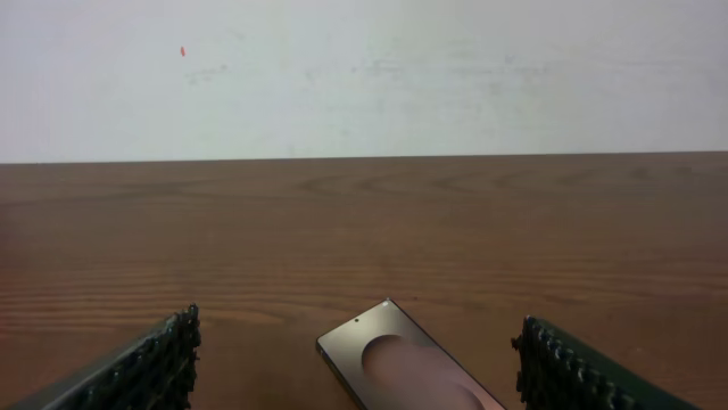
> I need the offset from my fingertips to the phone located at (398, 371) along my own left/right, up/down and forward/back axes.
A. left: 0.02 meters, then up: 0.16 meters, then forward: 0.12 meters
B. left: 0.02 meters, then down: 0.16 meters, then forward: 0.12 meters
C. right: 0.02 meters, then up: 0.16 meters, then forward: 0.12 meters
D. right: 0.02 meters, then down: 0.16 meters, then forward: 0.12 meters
D
